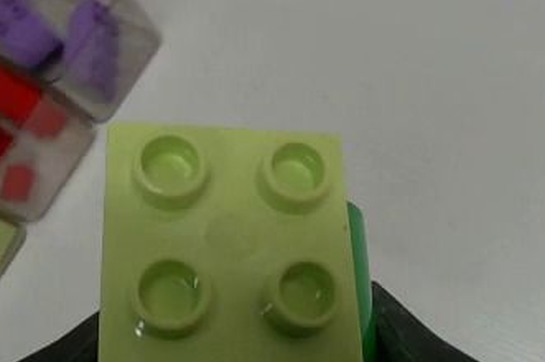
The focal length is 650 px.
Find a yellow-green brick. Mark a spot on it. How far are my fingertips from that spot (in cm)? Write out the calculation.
Where the fingertips would meet: pixel (256, 297), depth ≈ 14.9 cm
Yellow-green brick: pixel (228, 308), depth ≈ 9.9 cm
Forward = object depth - fingertip depth = 9.9 - 14.9 = -5.0 cm
Right of the fingertips ≈ -0.3 cm
Down from the fingertips ≈ -0.5 cm
Distance = √(forward² + right² + down²) = √((-5.0)² + (-0.3)² + (-0.5)²) = 5.0 cm
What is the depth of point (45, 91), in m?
0.38
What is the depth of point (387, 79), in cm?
39.0
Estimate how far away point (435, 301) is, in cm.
34.5
